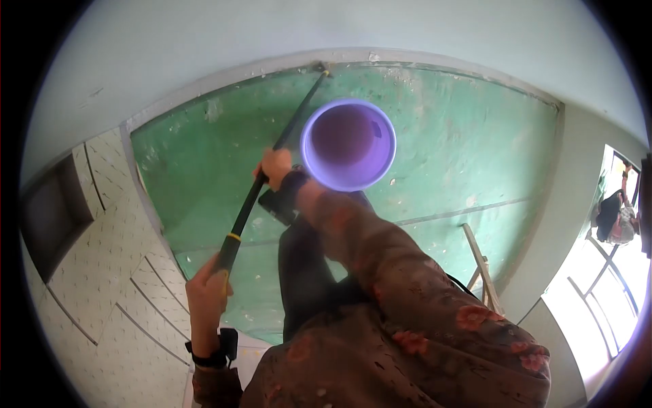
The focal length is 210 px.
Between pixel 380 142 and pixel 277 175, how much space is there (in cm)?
54.3

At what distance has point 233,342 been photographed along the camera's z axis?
29.9 centimetres

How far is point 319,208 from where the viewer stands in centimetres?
32.7

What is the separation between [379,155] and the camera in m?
0.803

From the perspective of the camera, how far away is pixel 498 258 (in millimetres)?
1485

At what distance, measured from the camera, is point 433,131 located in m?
0.973

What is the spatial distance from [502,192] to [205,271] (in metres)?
1.715

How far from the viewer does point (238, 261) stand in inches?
54.55

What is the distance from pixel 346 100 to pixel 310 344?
70.8cm

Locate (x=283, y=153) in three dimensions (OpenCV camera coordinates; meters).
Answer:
(-0.110, -0.109, 0.413)

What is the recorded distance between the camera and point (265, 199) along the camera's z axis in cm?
35.6

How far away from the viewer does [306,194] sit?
0.346m

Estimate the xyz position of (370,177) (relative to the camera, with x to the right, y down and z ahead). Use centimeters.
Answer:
(13.7, -11.9, 83.2)

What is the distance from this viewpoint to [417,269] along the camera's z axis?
220 millimetres

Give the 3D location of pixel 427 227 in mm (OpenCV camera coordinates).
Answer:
(576, 130, 1245)

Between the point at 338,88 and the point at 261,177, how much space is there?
66.0 centimetres
